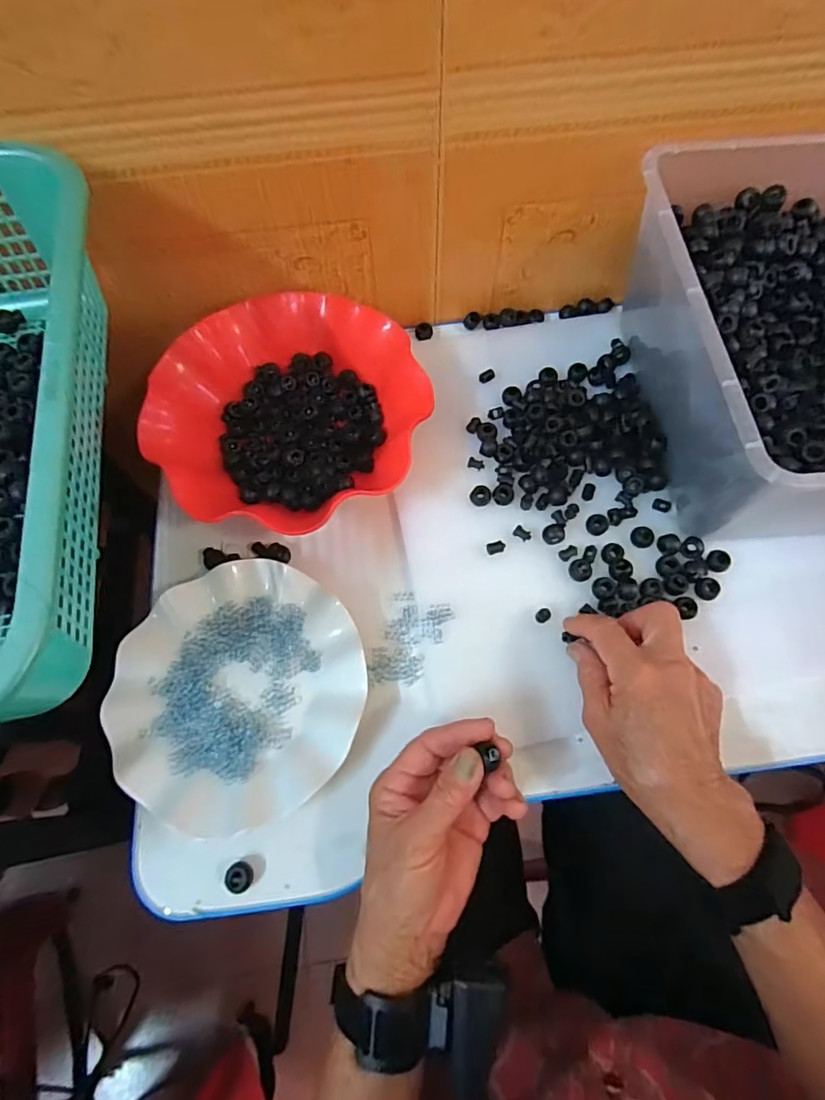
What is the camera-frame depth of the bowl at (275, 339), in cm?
44.8
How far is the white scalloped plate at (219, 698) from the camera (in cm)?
37.6
